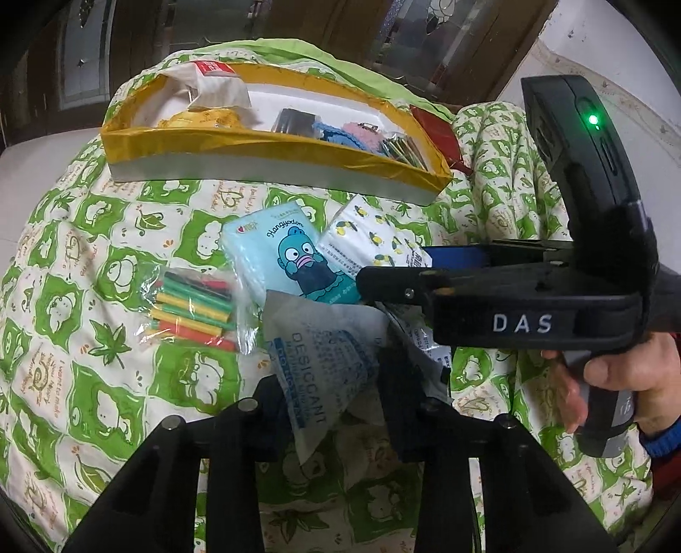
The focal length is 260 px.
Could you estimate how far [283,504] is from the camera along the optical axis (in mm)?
84

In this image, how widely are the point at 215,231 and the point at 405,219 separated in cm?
15.5

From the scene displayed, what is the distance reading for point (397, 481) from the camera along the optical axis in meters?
0.104

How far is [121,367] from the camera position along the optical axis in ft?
0.285

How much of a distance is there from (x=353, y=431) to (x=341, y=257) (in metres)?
0.093

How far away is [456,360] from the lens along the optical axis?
0.535 feet

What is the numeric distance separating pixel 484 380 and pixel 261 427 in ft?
0.536

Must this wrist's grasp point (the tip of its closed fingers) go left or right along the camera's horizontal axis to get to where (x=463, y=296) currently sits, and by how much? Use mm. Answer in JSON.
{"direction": "right", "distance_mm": 41}

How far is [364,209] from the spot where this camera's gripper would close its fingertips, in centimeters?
9.1

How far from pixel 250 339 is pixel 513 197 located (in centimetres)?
31.0

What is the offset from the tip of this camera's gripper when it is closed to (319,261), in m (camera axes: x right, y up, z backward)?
(-0.011, 0.048, -0.010)

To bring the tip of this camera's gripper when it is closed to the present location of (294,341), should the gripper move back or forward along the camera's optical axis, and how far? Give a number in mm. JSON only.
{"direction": "back", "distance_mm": 37}

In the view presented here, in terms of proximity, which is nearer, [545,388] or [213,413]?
[213,413]

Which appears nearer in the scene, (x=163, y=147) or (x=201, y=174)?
(x=163, y=147)

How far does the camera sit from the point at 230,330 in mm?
120

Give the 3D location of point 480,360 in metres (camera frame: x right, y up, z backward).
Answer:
(0.106, -0.056, -0.170)

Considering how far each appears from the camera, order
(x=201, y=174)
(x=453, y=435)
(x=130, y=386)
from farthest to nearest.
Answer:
(x=201, y=174), (x=130, y=386), (x=453, y=435)

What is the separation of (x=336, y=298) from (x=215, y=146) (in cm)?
12.3

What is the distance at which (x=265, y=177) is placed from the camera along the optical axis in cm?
17.6

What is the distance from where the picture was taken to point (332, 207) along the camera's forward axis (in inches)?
7.32

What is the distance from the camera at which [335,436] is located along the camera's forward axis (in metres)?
0.113

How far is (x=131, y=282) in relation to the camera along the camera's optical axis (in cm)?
10.8

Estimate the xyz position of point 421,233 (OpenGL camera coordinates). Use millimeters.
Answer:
(69, 45, -211)

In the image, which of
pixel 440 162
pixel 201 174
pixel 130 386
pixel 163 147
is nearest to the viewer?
pixel 130 386

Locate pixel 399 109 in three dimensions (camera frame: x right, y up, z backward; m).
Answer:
(0.077, 0.229, -0.276)

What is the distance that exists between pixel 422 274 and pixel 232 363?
0.097 metres

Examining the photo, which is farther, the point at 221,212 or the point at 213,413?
the point at 221,212
